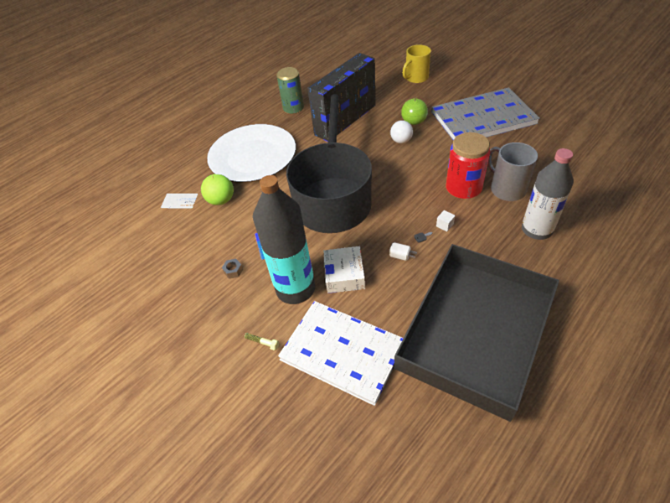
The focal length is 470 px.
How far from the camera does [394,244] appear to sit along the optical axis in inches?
41.75

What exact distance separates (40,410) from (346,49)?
4.645 ft

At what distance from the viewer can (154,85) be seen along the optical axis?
1635 mm

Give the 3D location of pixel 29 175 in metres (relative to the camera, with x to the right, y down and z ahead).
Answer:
(-0.882, -0.219, 1.372)

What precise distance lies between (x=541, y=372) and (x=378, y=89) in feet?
3.294

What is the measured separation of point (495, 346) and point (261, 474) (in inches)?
19.06

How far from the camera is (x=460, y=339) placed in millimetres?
925

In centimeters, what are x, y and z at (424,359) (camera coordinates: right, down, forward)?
(17.0, 20.5, 90.4)

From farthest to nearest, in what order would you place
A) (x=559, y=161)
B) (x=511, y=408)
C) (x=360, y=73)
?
1. (x=360, y=73)
2. (x=559, y=161)
3. (x=511, y=408)

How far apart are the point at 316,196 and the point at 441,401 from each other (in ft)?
1.955

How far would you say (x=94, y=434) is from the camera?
86.6 centimetres

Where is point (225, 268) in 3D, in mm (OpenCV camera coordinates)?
(-245, 38, 1064)

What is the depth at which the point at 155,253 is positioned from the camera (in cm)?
113.8

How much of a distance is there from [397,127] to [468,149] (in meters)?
0.273

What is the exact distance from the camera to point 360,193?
1.070m

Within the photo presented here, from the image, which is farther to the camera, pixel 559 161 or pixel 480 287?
pixel 480 287

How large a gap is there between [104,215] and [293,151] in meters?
0.525

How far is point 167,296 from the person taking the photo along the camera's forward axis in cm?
105.3

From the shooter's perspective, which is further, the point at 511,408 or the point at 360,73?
the point at 360,73

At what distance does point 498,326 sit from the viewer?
0.935 m

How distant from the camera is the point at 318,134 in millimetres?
1365

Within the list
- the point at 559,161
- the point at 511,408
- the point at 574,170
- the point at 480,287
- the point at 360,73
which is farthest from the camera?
the point at 360,73
